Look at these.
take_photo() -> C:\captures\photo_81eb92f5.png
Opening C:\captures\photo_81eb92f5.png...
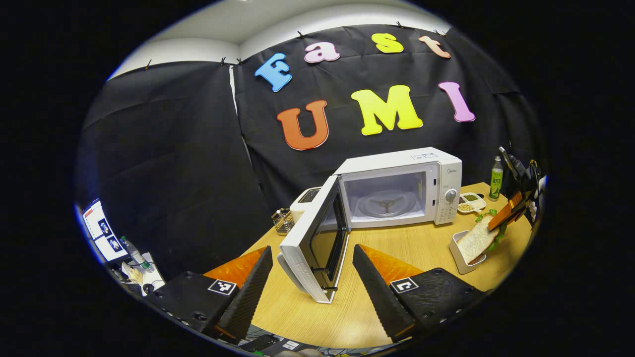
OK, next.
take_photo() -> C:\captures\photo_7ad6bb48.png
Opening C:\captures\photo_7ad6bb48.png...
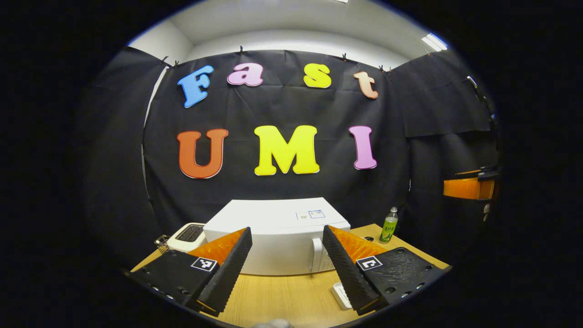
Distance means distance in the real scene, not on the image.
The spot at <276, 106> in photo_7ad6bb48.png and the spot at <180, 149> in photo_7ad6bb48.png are 61.5 cm apart.
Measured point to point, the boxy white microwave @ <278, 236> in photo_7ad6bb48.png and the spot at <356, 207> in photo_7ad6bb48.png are 65.1 cm apart.
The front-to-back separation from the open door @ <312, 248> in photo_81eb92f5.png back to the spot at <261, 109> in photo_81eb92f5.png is 63.7 cm.
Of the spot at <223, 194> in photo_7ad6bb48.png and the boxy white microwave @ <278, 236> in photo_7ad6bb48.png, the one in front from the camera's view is the boxy white microwave @ <278, 236> in photo_7ad6bb48.png.
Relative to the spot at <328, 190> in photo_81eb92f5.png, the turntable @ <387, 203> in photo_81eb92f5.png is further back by 20.4 cm.
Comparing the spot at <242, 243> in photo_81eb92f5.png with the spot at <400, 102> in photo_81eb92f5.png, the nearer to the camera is the spot at <400, 102> in photo_81eb92f5.png.
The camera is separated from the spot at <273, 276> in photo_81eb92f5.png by 39.0 cm.
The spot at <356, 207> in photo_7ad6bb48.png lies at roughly 79.1 cm from the camera.
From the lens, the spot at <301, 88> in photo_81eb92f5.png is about 79.9 cm away.
